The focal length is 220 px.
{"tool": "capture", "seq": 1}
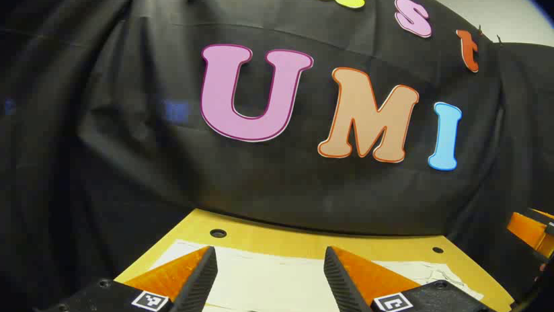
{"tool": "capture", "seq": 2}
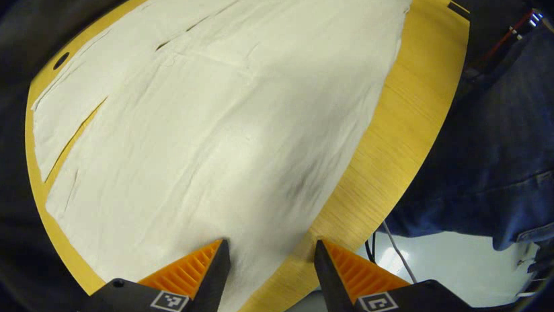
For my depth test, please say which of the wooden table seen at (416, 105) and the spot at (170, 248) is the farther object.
the wooden table seen at (416, 105)
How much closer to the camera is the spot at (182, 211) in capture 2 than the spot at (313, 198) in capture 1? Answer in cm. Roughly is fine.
52 centimetres
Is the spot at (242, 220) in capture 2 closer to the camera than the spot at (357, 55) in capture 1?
yep
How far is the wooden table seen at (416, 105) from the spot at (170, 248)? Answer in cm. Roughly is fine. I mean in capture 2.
27 centimetres
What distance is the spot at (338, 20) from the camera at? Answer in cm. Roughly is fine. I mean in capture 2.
20 centimetres
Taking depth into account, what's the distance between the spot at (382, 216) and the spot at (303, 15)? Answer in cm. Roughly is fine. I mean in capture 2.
25 centimetres
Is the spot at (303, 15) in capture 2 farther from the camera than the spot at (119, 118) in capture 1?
nope
